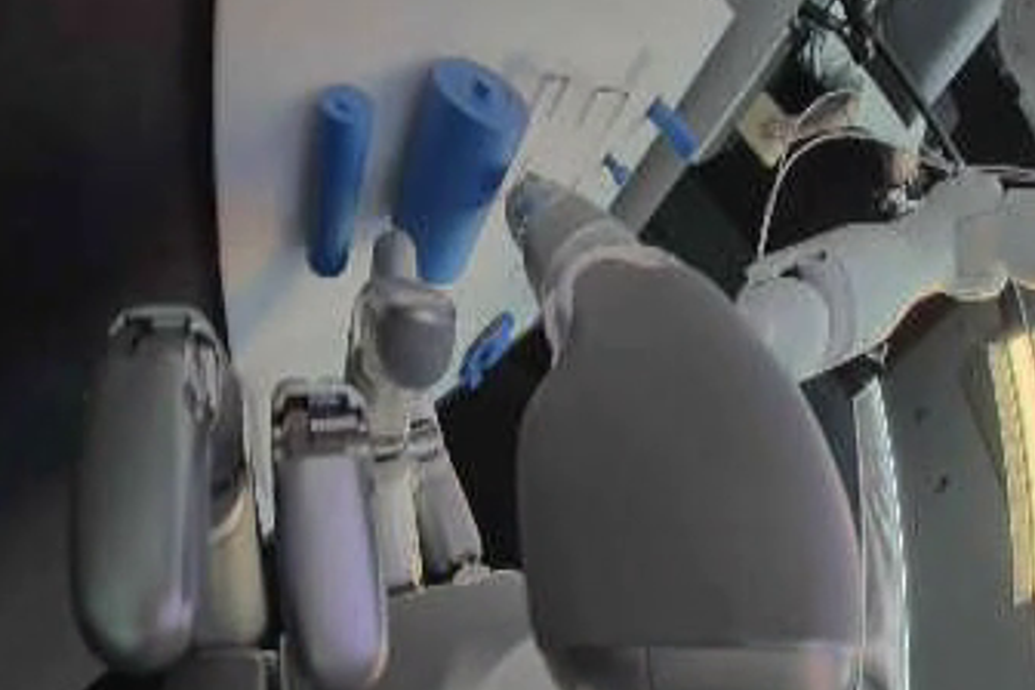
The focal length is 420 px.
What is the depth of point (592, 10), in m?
0.154
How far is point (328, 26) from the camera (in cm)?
8.5
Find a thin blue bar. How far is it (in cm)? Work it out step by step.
Location: (343, 174)
Opposite edges: (324, 276), (348, 86)
Span in the image = √((348 − 324)² + (276 − 86)²) = 192 px
Physical span ≈ 4.8 cm
Distance from the camera = focal length × physical span ÷ span in the image = 420 × 4.8 ÷ 192 = 10.5 cm
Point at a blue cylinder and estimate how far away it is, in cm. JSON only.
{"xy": [454, 161], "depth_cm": 11.7}
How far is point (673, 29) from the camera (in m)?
0.217
